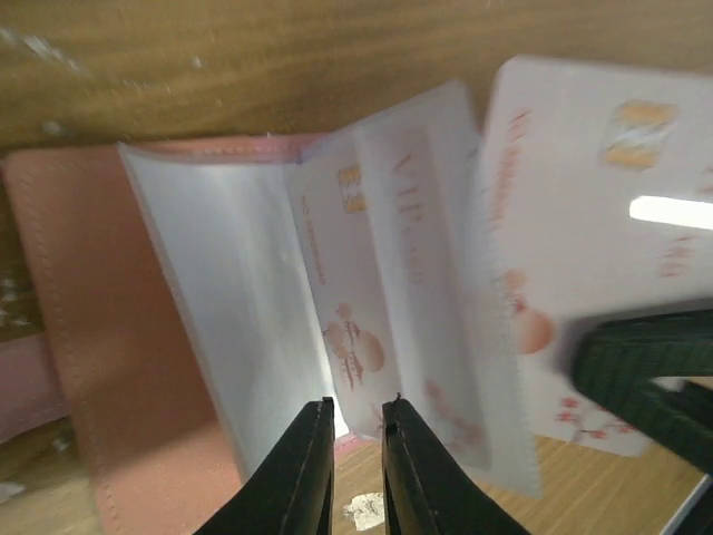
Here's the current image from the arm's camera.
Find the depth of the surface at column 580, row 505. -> About 217 millimetres
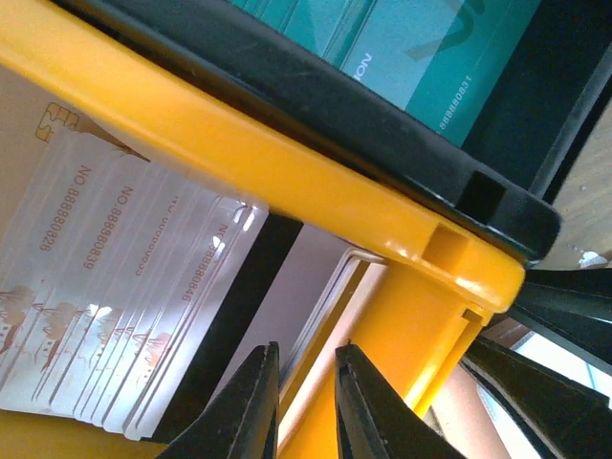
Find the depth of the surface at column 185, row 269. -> About 113 millimetres
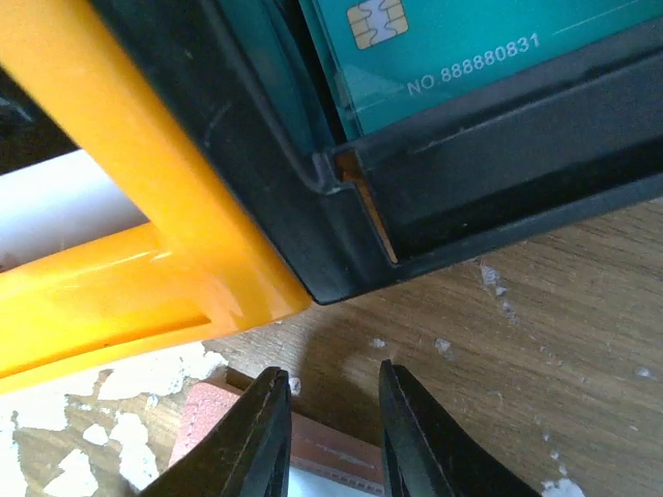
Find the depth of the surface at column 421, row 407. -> About 71 millimetres
